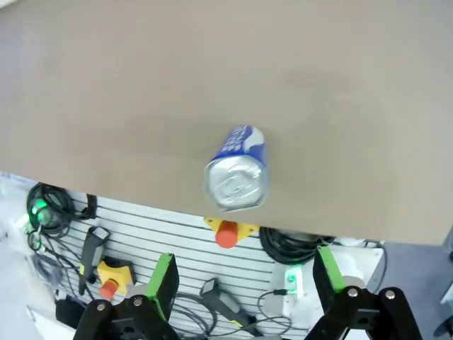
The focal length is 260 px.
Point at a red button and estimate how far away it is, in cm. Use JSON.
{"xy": [227, 233], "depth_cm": 40.0}
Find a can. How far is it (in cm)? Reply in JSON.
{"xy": [236, 176], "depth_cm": 20.0}
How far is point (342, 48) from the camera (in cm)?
26.2
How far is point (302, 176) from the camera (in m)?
0.328
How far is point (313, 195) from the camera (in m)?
0.336
